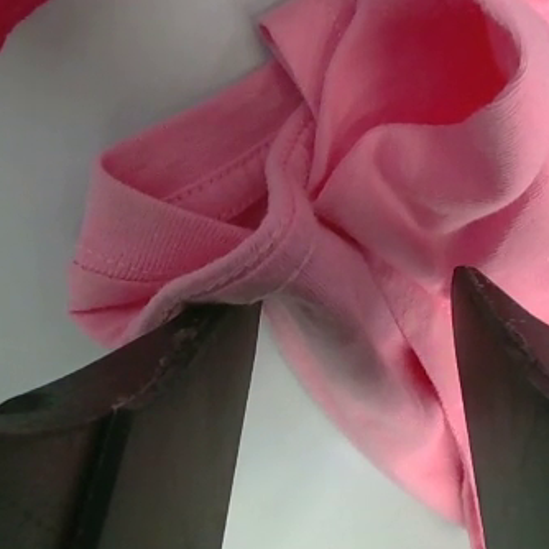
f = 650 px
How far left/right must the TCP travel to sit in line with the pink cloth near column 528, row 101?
right by 3.2 centimeters

